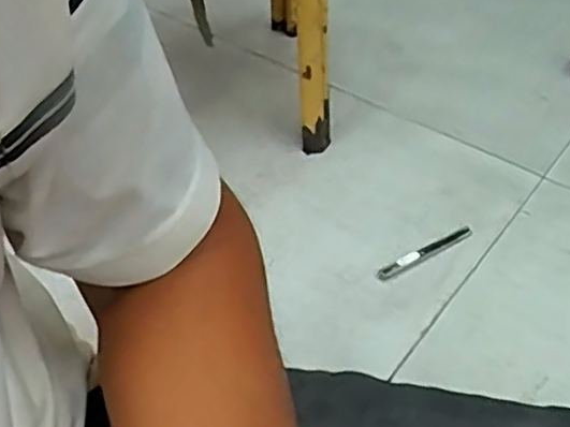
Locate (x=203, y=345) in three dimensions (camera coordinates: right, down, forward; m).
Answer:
(-0.033, 0.054, 0.285)

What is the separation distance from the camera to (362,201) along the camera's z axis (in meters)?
0.80

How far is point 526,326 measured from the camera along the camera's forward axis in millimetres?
672

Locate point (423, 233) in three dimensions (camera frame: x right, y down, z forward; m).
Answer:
(0.145, 0.021, 0.744)

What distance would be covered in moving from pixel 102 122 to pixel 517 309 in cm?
53.6

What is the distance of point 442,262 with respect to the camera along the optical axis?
2.407 feet

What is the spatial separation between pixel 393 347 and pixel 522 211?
0.24 metres

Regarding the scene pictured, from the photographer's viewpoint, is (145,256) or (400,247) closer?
(145,256)

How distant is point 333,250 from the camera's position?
2.473 ft

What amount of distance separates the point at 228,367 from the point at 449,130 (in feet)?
2.20

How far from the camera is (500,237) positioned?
74.4 centimetres

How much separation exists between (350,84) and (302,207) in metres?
0.21

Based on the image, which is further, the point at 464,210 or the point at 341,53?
the point at 341,53

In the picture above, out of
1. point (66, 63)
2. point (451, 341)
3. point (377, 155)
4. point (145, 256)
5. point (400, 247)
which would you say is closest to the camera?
point (66, 63)

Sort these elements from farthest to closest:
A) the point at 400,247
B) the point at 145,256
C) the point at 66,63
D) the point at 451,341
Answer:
the point at 400,247 > the point at 451,341 > the point at 145,256 > the point at 66,63

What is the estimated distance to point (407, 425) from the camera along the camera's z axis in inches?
14.12

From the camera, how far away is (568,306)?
677 mm

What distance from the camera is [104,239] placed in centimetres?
28.6

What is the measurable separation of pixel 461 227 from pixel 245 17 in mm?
456

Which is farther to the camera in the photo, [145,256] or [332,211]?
[332,211]

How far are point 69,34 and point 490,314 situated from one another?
0.56 metres

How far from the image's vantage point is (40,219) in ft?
0.86

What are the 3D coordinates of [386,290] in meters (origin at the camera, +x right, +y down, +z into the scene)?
(0.100, 0.076, 0.698)
